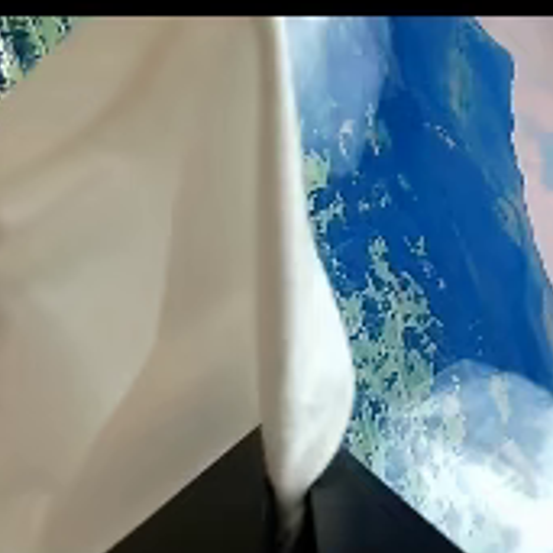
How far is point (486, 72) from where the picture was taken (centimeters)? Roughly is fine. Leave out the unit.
68
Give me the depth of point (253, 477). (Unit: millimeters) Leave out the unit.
130
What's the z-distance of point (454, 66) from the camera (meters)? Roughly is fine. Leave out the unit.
0.68
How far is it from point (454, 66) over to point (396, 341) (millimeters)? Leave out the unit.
251
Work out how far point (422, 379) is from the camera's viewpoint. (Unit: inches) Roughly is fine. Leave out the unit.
24
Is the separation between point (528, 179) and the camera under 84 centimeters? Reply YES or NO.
YES
